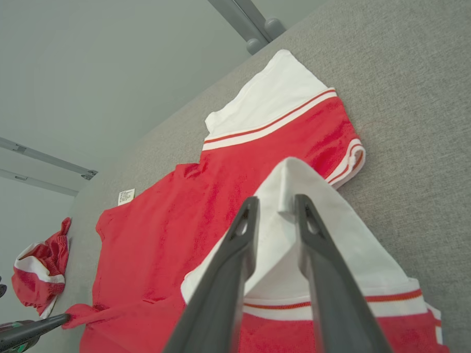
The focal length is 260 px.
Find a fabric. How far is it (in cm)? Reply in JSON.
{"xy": [41, 261], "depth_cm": 48.1}
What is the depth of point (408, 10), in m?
0.203
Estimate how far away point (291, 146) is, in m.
0.221
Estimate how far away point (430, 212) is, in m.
0.149
